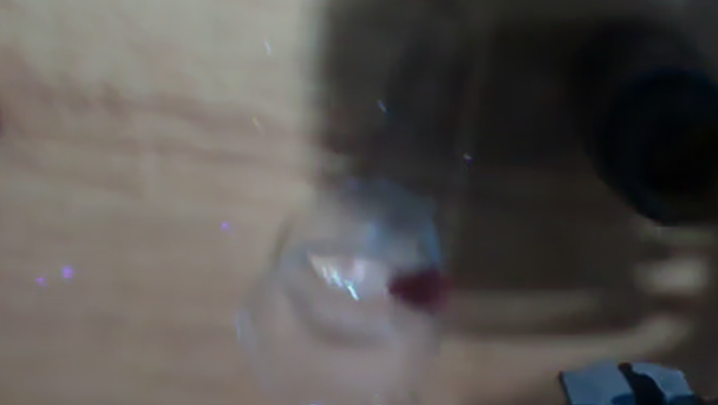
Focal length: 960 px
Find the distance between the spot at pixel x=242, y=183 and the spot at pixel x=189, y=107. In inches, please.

Approx. 1.6 inches

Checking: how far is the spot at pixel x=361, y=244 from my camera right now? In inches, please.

Approx. 16.9 inches

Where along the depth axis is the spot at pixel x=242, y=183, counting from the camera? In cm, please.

Approx. 42.8 centimetres

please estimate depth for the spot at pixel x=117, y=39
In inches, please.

Approx. 16.2 inches

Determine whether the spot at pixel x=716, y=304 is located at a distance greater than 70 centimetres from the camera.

No

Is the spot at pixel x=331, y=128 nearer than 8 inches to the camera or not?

No

